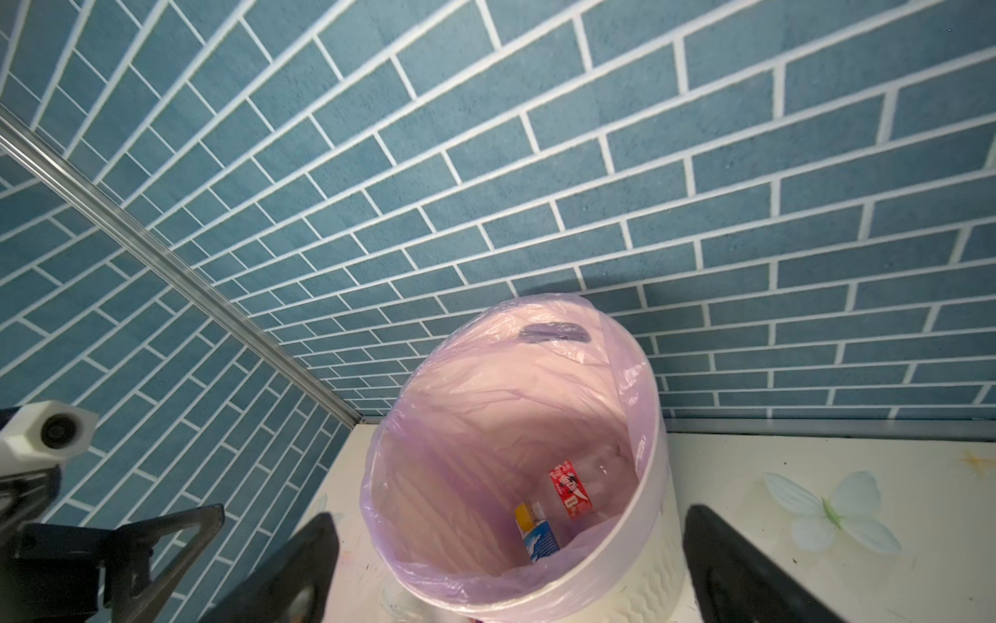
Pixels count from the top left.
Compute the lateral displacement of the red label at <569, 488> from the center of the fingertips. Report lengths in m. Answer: That's 0.087 m right.
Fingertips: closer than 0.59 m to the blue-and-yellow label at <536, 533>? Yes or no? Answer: Yes
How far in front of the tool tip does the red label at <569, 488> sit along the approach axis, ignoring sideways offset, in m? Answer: 0.263 m ahead.
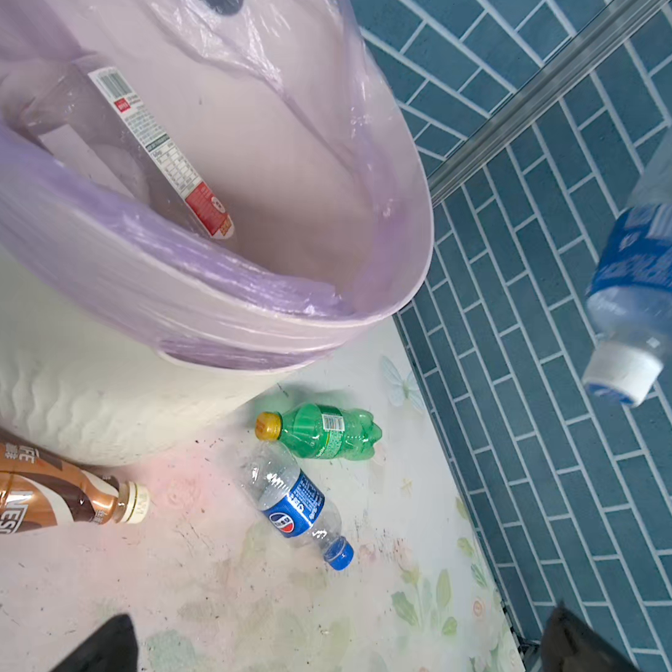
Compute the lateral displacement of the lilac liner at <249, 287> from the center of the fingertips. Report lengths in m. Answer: That's 0.028 m left.
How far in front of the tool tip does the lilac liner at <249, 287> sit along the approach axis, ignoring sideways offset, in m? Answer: 0.078 m ahead.
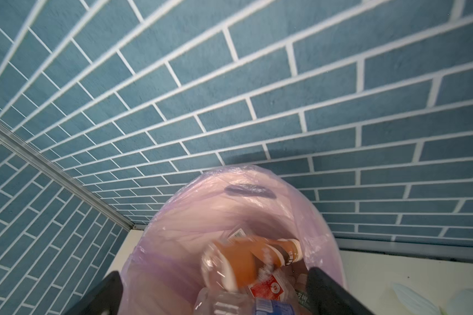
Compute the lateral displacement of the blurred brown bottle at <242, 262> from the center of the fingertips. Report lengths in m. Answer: That's 0.036 m right.
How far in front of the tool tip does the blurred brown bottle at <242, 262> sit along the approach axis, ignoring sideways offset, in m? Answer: 0.082 m ahead.
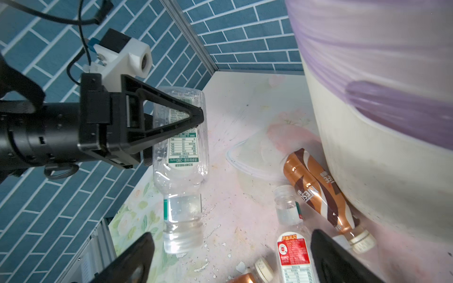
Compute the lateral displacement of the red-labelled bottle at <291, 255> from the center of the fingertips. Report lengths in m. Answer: That's 0.090 m right.
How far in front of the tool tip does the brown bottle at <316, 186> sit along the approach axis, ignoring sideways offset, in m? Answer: 0.141 m ahead.
